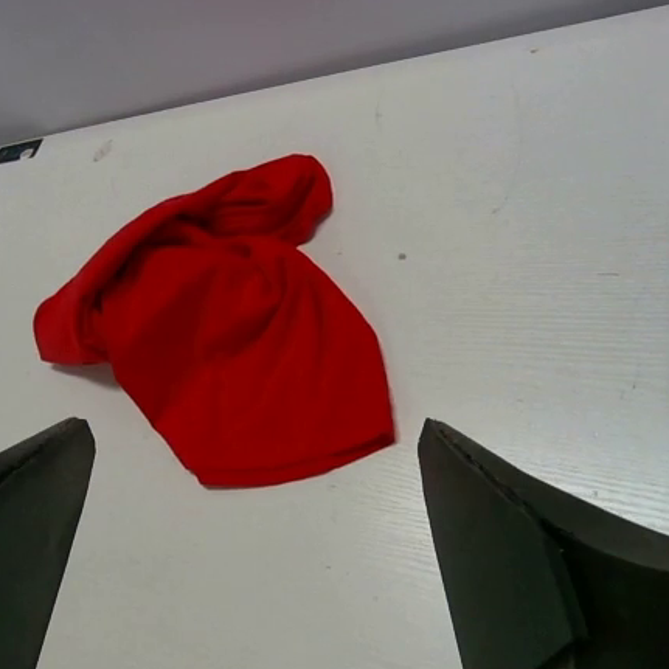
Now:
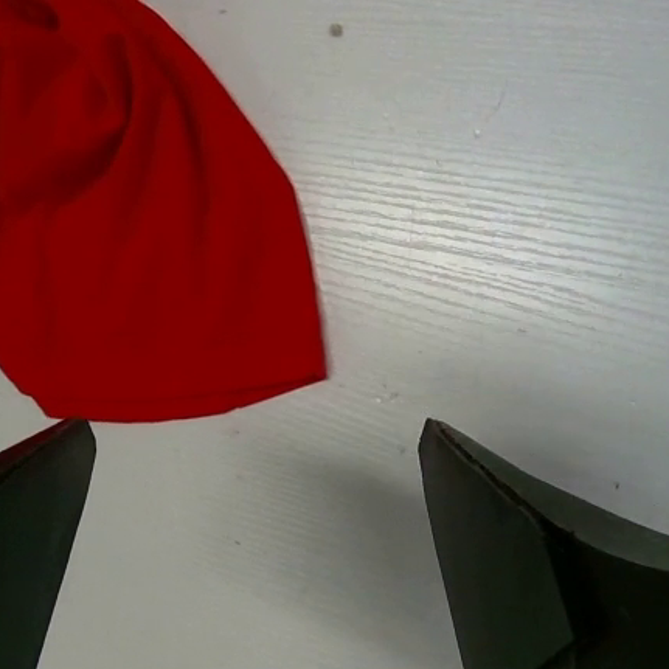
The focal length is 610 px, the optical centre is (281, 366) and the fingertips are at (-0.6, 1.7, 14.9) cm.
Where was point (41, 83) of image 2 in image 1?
[236, 282]
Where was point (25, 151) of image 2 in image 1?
[221, 318]
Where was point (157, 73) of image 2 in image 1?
[301, 278]
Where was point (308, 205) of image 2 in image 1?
[385, 344]
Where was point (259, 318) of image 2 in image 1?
[352, 408]
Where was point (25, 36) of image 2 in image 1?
[232, 260]
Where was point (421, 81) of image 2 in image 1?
[450, 276]
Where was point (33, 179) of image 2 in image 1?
[222, 335]
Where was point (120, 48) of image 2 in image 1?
[282, 263]
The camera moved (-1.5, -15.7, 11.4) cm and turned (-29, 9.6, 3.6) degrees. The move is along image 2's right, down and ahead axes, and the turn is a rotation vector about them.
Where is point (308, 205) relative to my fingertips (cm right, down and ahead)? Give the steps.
Same point in image 1: (385, 344)
Lens distortion: small
Without the rotation = (385, 344) rotated by (29, -9.6, -3.6) degrees = (275, -3)
Shift in y = -3 - 205 = -208 px
Pixels from centre = -3 - 366 = -369 px
Depth = (focal length * move down - pixels from centre * move ahead) / shift = (610 * (-15.7) - (-369) * 11.4) / (-208) = (-9577 - (-4206.6)) / (-208) = -5370.4 / (-208) = 25.8 cm
Right of the camera = (x - centre x) * depth / focal length = (308 - 281) * 25.8 / 610 = 1.1 cm
Down from the camera = (y - centre y) * depth / focal length = (205 - 366) * 25.8 / 610 = -6.8 cm
From the fingertips = (right, down, depth) - fingertips = (1.1, -6.8, 25.8) - (-0.6, 1.7, 14.9) = (1.7, -8.5, 10.9) cm
Between the fingers? no
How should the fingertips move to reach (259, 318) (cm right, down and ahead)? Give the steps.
Same point in image 1: (352, 408)
Lens distortion: small
Without the rotation = (352, 408) rotated by (29, -9.6, -3.6) degrees = (241, 79)
Shift in y = 79 - 318 = -239 px
Pixels from centre = 79 - 366 = -287 px
Depth = (focal length * move down - pixels from centre * move ahead) / shift = (610 * (-15.7) - (-287) * 11.4) / (-239) = (-9577 - (-3271.8)) / (-239) = -6305.2 / (-239) = 26.4 cm
Right of the camera = (x - centre x) * depth / focal length = (259 - 281) * 26.4 / 610 = -1.0 cm
Down from the camera = (y - centre y) * depth / focal length = (318 - 366) * 26.4 / 610 = -2.1 cm
From the fingertips = (right, down, depth) - fingertips = (-1.0, -2.1, 26.4) - (-0.6, 1.7, 14.9) = (-0.4, -3.8, 11.5) cm
Between the fingers? no
